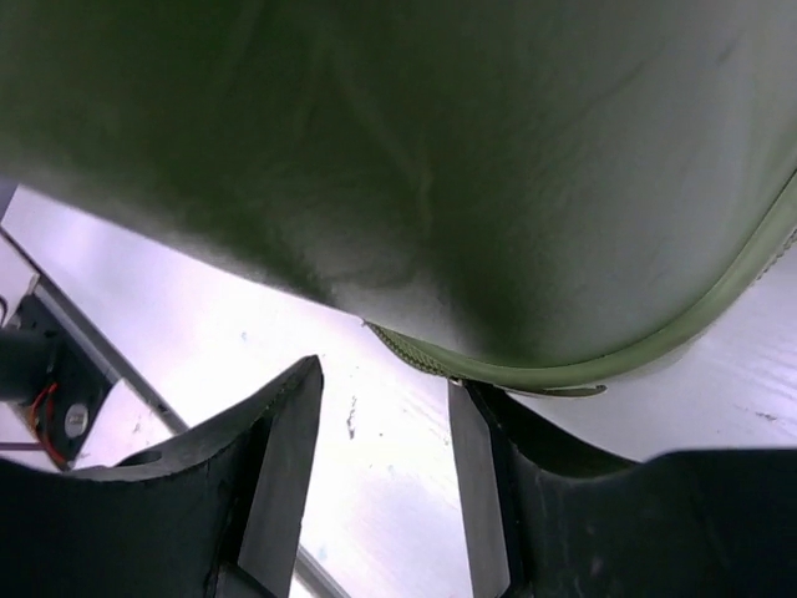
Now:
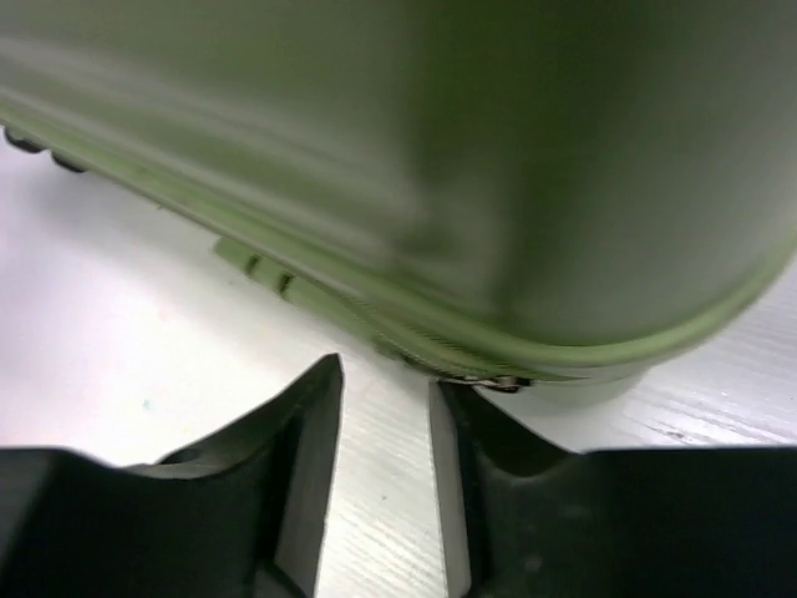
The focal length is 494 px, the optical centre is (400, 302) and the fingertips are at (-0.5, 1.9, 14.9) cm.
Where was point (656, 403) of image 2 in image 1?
[740, 375]
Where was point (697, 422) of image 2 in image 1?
[794, 406]
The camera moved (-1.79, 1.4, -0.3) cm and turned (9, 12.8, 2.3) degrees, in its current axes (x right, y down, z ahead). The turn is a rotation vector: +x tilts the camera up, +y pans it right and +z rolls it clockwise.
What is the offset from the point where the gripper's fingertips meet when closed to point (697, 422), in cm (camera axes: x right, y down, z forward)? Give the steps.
Same point in image 1: (794, 406)
Lens distortion: small
Corrected for the turn = (794, 406) rotated by (-9, -12.8, -2.3) degrees = (655, 458)
Disparity in x = 655 - 697 = -42 px
Pixels from centre = 655 - 400 = 255 px
Depth = (focal length × move right - pixels from centre × move ahead) / disparity = (494 × (-1.79) - 255 × (-0.3)) / (-42) = (-884.26 - (-76.5)) / (-42) = -807.76 / (-42) = 19.2 cm
Right of the camera ≈ 11.7 cm
Down from the camera ≈ 4.7 cm
Offset = (right, down, depth) - fingertips = (11.7, 4.7, 19.2) - (-0.5, 1.9, 14.9) = (12.2, 2.8, 4.3) cm
Would the fingertips close on that exact spot? no
